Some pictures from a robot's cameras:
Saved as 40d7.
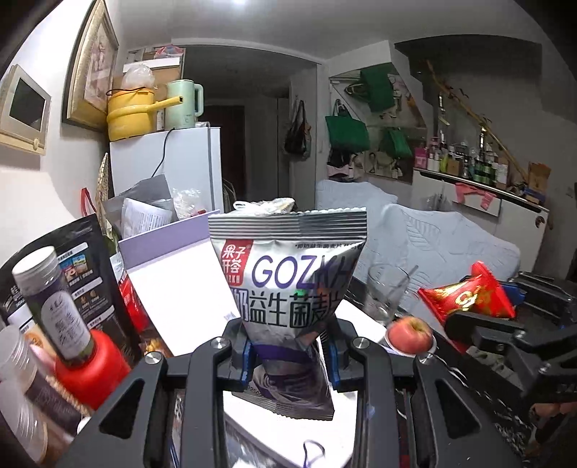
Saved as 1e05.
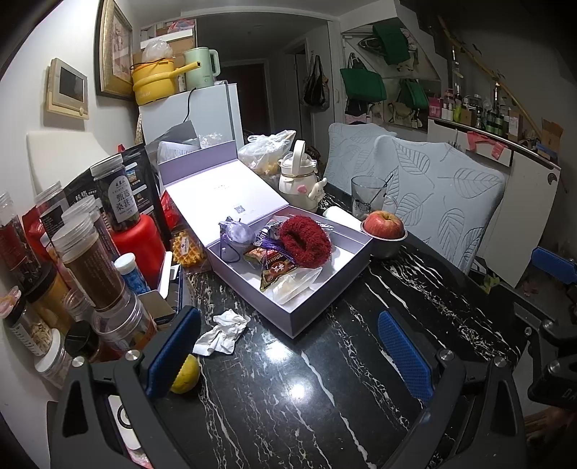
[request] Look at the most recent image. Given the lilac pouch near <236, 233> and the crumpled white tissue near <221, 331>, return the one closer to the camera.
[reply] the crumpled white tissue
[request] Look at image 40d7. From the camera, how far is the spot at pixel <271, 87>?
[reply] 247.0 centimeters
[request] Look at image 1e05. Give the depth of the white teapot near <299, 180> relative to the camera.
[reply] 50.2 centimeters
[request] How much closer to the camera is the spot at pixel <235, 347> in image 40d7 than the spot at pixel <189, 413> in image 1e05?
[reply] 12.4 centimeters
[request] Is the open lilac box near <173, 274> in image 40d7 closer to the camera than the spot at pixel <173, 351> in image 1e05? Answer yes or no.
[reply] no
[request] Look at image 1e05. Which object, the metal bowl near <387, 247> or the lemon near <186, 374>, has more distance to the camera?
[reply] the metal bowl
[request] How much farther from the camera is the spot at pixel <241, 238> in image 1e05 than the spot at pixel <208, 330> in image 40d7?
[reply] 7.8 centimeters
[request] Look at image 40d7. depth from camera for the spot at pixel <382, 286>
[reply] 37.1 centimeters
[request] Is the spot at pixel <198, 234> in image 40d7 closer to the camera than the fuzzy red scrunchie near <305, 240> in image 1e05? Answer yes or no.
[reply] no
